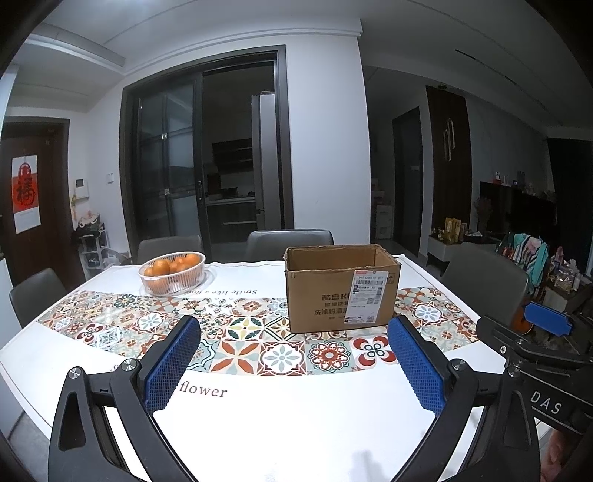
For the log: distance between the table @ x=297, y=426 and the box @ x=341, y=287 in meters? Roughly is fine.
about 0.27 meters
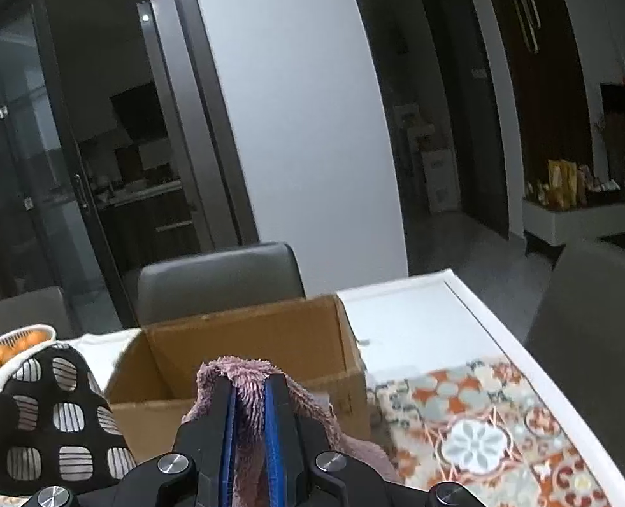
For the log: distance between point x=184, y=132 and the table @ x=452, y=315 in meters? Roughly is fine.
about 1.42 meters
